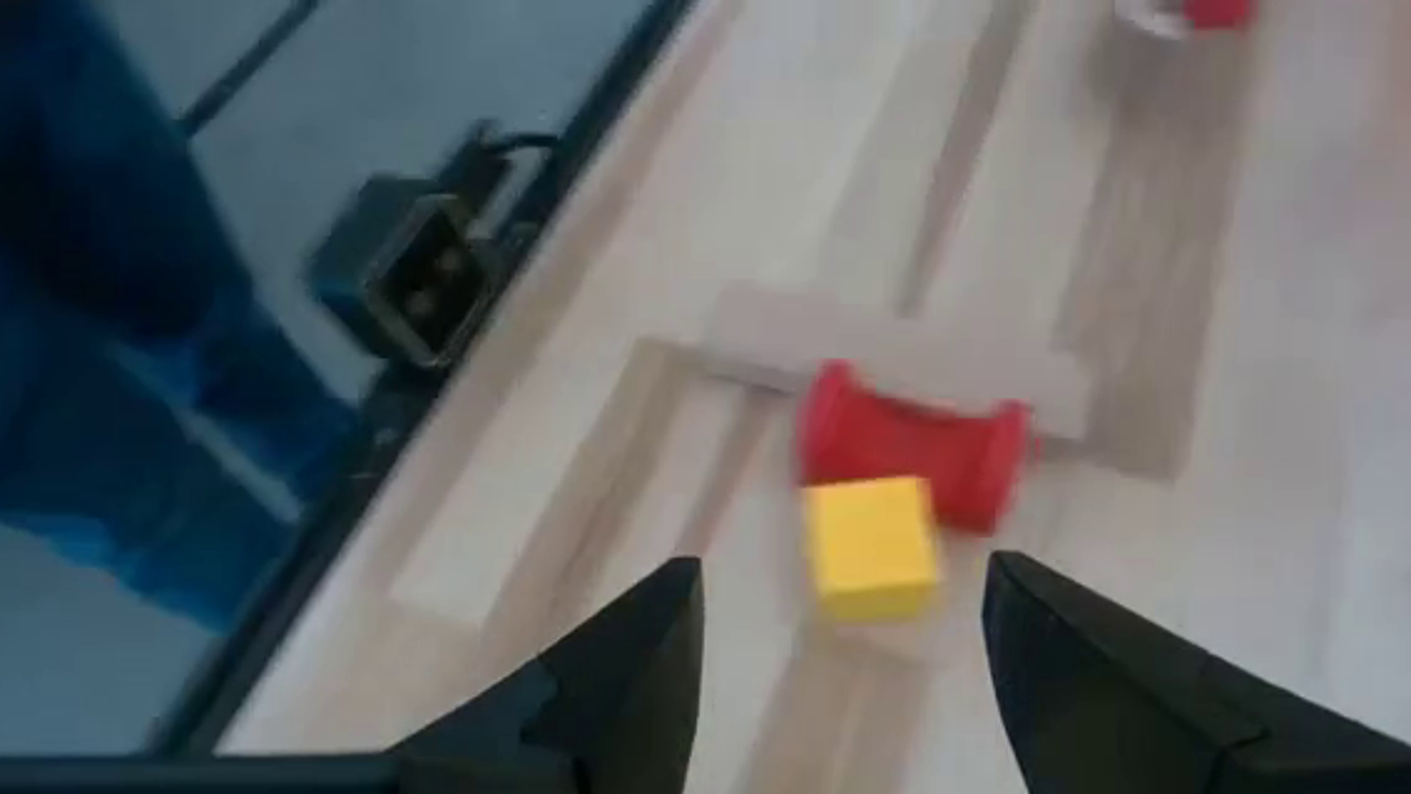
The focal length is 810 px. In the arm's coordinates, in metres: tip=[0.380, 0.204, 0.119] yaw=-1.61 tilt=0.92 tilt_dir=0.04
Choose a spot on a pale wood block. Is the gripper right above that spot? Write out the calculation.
Pale wood block: at (964, 369)
Spot straight below the gripper: (855, 765)
Gap right in the picture ≈ 0.040 m
Gap up in the picture ≈ 0.114 m
Picture right, in the arm's axes = (cos(yaw), sin(yaw)) = (cos(-1.61), sin(-1.61)) = (-0.039, -0.999)
Picture up, in the arm's axes = (-sin(yaw), cos(yaw)) = (0.999, -0.039)
Move = gap right × picture right + gap up × picture up = 0.040 × (-0.039, -0.999) + 0.114 × (0.999, -0.039) = (0.112, -0.044) m
Goal = tip + move = (0.380, 0.204) + (0.112, -0.044) = (0.492, 0.160) m
Length of the move = √(0.112² + (-0.044)²) = 0.120 m
Lined up (within 0.02 m)? 0.120 ≥ 0.02, so no
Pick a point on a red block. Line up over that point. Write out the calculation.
Red block: at (874, 436)
Spot straight below the gripper: (855, 765)
Gap right in the picture ≈ 0.011 m
Gap up in the picture ≈ 0.087 m
Picture right, in the arm's axes = (cos(yaw), sin(yaw)) = (cos(-1.61), sin(-1.61)) = (-0.039, -0.999)
Picture up, in the arm's axes = (-sin(yaw), cos(yaw)) = (0.999, -0.039)
Move = gap right × picture right + gap up × picture up = 0.011 × (-0.039, -0.999) + 0.087 × (0.999, -0.039) = (0.086, -0.014) m
Goal = tip + move = (0.380, 0.204) + (0.086, -0.014) = (0.466, 0.190) m
Length of the move = √(0.086² + (-0.014)²) = 0.087 m
Lined up before the move (within 0.02 m)? 0.087 ≥ 0.02, so no
